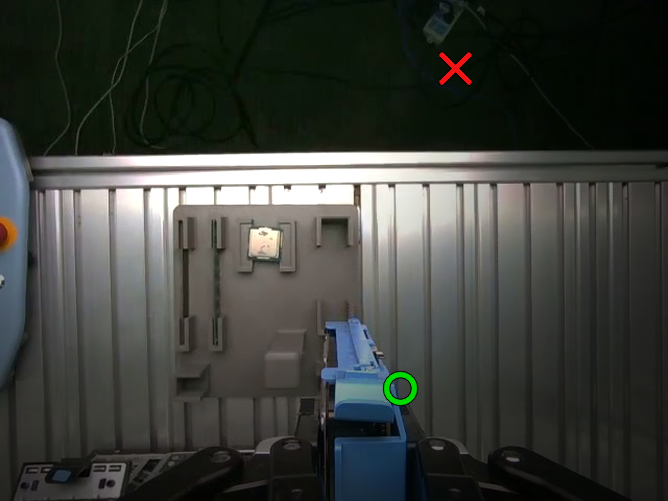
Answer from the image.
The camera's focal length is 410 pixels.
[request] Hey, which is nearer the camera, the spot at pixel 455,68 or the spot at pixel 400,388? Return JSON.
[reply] {"result": "spot at pixel 400,388"}
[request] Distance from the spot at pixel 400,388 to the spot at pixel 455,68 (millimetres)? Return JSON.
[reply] {"result_mm": 1149}
